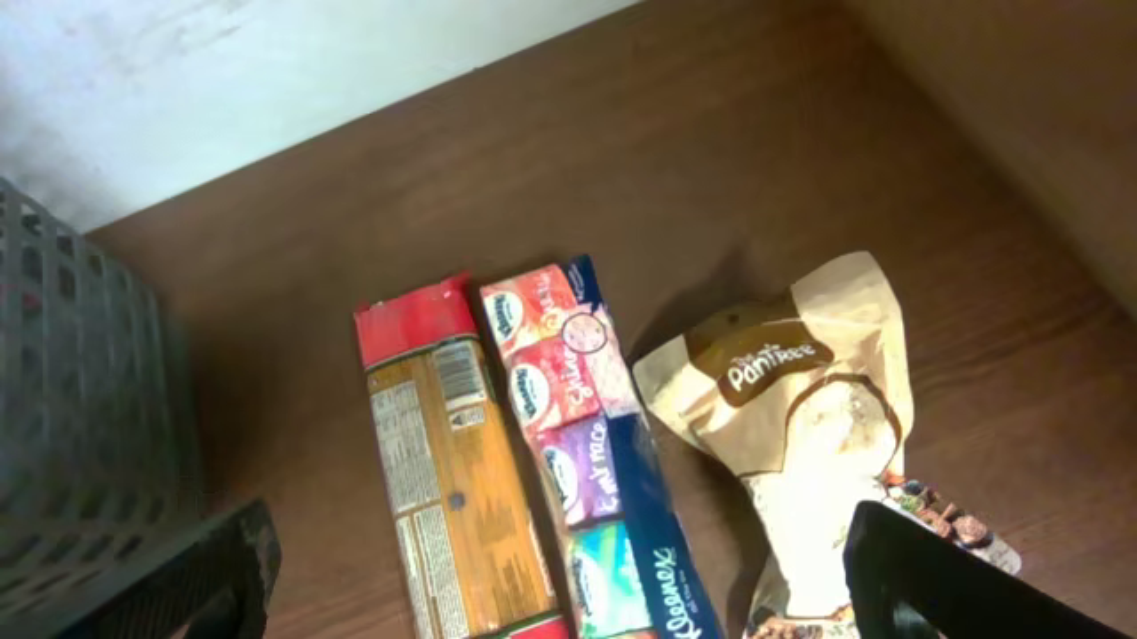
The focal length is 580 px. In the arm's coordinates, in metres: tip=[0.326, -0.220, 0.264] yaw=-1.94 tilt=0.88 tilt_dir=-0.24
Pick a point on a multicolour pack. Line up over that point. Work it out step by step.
Multicolour pack: at (633, 579)
Where the gripper would land: (629, 567)
Gap right in the image ~ 0.001 m
Gap up in the image ~ -0.006 m
Image right, in the arm's axes = (cos(yaw), sin(yaw)) = (cos(-1.94), sin(-1.94)) = (-0.361, -0.933)
Image up, in the arm's axes = (-sin(yaw), cos(yaw)) = (0.933, -0.361)
Move = gap right * image right + gap up * image up = 0.001 * (-0.361, -0.933) + (-0.006) * (0.933, -0.361) = (-0.006, 0.001) m
New position = tip + move = (0.326, -0.220) + (-0.006, 0.001) = (0.320, -0.219) m
Length of the move = sqrt((-0.006)**2 + 0.001**2) = 0.006 m
Lined up to begin with (within 0.02 m)? 0.006 < 0.02, so yes
